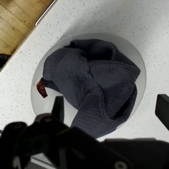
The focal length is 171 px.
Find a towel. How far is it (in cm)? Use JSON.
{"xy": [99, 82], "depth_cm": 29.0}
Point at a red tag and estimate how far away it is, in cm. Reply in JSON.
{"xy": [42, 88], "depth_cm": 29.4}
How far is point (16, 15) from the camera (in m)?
1.07
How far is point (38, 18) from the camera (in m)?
1.08
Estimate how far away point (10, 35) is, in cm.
110.5
